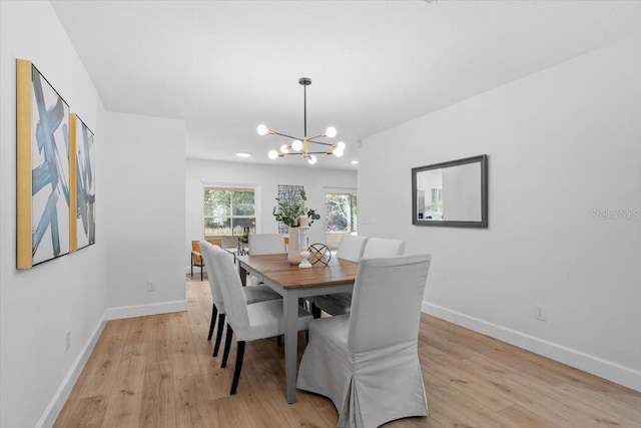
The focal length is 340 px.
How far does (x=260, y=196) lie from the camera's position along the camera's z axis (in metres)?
7.59

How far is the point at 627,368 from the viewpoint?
7.61ft

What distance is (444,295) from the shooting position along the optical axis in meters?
3.76

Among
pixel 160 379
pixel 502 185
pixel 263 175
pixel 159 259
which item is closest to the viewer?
pixel 160 379

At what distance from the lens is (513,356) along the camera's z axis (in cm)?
280

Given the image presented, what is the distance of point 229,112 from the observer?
3934mm

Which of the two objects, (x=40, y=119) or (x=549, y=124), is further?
(x=549, y=124)

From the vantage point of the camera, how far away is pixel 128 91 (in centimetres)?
325

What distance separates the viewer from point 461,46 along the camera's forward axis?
2424 mm

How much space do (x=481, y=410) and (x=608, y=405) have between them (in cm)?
81

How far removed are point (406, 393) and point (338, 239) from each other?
23.2 ft

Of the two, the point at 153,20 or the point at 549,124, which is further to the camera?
the point at 549,124

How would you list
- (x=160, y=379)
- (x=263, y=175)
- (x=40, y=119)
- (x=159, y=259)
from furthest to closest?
1. (x=263, y=175)
2. (x=159, y=259)
3. (x=160, y=379)
4. (x=40, y=119)

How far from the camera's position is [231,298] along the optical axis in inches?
87.5

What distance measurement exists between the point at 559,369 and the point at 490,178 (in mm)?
1676

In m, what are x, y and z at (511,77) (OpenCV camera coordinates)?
(1.66, -1.19, 2.95)

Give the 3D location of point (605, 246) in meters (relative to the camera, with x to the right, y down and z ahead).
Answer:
(2.06, 0.23, 2.45)

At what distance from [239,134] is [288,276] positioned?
10.5 ft

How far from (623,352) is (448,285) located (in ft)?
5.07

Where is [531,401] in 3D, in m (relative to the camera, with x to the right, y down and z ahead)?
(1.32, 1.17, 2.12)

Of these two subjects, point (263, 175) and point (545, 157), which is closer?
point (545, 157)

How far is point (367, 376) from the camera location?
1821 mm

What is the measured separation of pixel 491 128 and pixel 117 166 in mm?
4000
